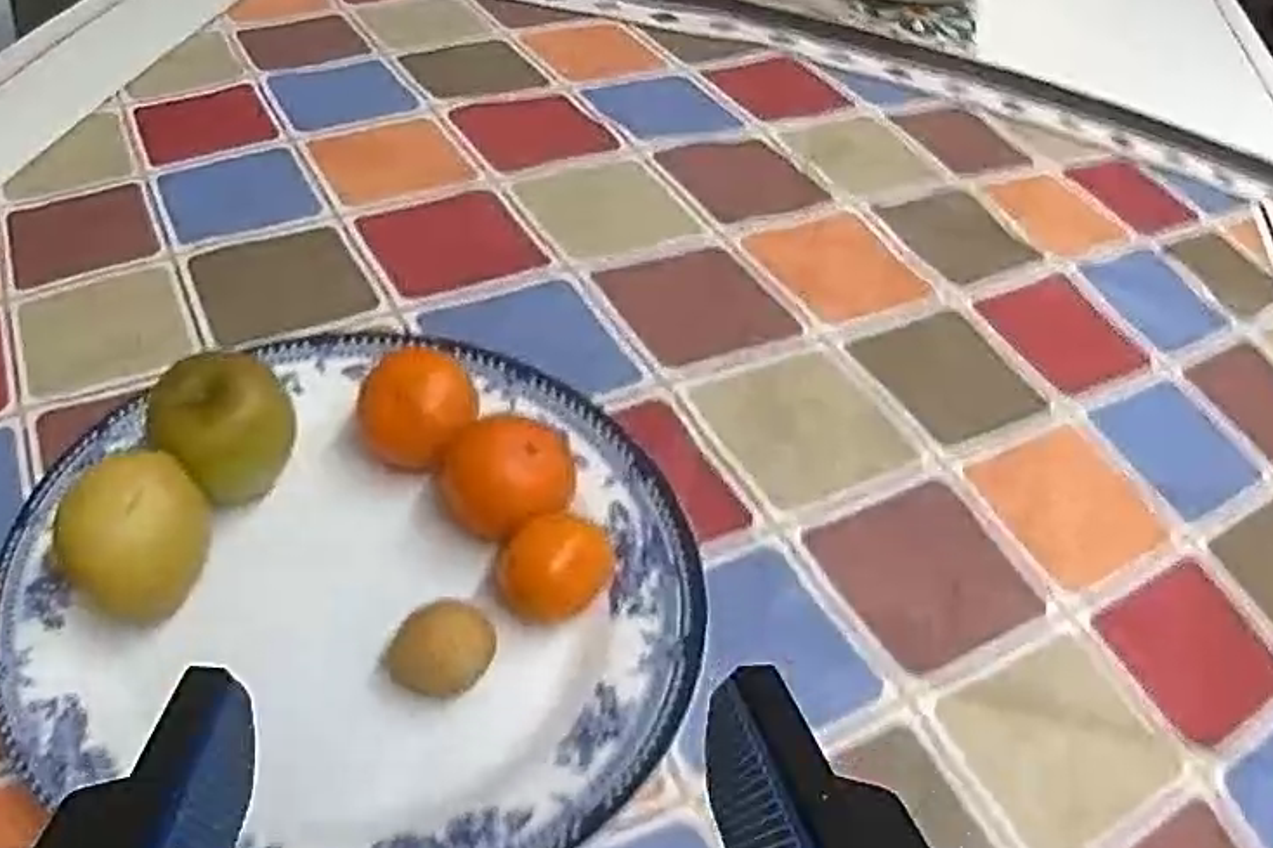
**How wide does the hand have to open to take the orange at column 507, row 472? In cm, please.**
Maybe 4.2 centimetres.

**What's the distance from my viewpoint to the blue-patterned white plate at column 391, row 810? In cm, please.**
Roughly 27.1 centimetres from the viewpoint.

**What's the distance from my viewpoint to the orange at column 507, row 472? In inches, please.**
About 12.7 inches.

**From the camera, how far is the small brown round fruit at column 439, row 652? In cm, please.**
The small brown round fruit at column 439, row 652 sits about 28.8 centimetres away.

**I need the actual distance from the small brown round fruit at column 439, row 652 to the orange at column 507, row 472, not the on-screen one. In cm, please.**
The distance is about 6.2 centimetres.

